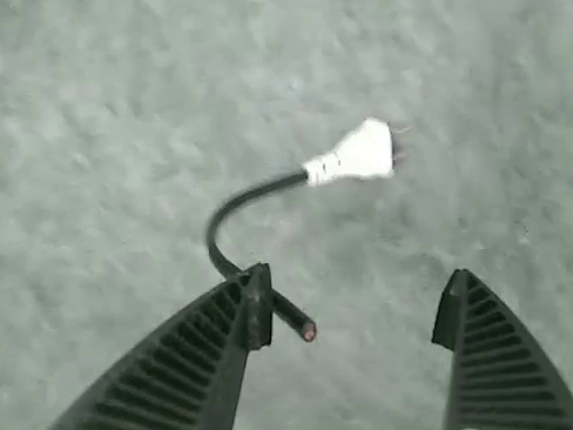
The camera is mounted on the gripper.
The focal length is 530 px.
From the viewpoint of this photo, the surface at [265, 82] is 22.7 centimetres away.
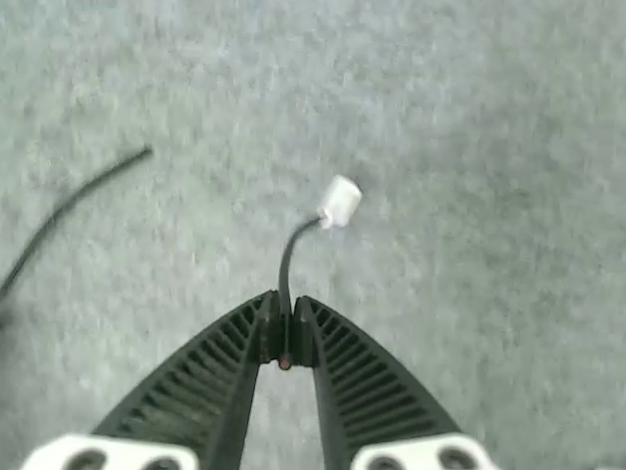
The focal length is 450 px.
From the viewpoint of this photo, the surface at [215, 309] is 27.9 centimetres away.
